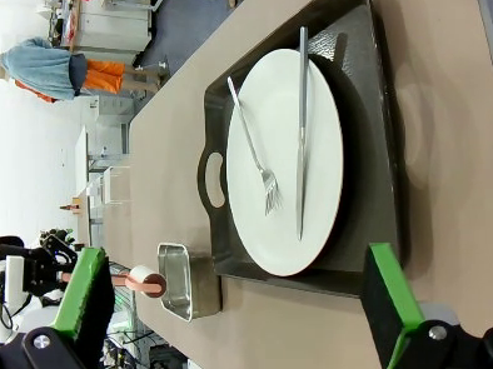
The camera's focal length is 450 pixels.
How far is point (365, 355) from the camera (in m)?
0.391
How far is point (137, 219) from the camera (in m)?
1.252
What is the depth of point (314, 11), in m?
0.454
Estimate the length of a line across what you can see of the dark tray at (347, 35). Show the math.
Real span ≈ 29.0 cm
Edge pixels: (284, 23), (308, 289)
Span in the image = √((308 - 284)² + (289 - 23)²) = 267 px
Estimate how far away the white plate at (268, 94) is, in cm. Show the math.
Real span ≈ 25.5 cm
Edge pixels: (284, 50), (284, 275)
Span in the image = 275 - 50 = 225 px
Distance = focal length × real span / span in the image = 450 × 25.5 / 225 = 51.0 cm
